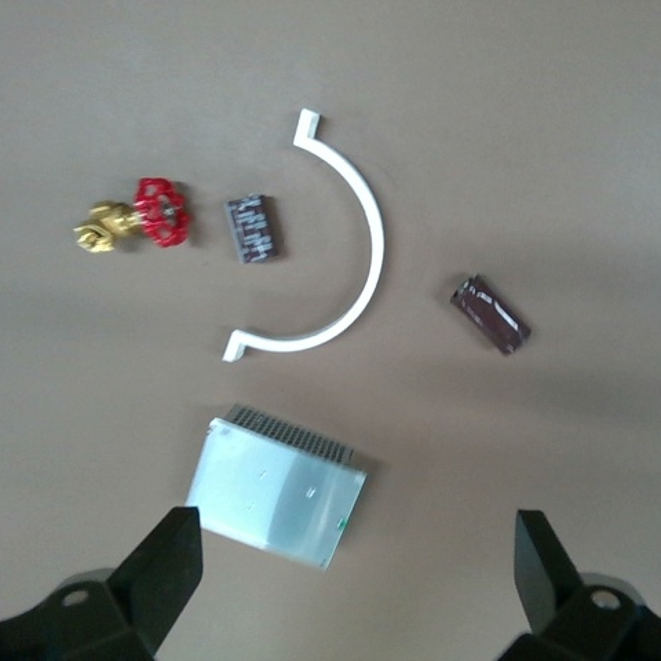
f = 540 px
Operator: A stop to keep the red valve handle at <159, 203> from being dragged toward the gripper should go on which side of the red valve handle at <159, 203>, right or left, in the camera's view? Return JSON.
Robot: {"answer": "right"}
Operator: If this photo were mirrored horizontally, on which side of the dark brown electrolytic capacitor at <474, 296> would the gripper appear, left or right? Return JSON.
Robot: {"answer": "right"}
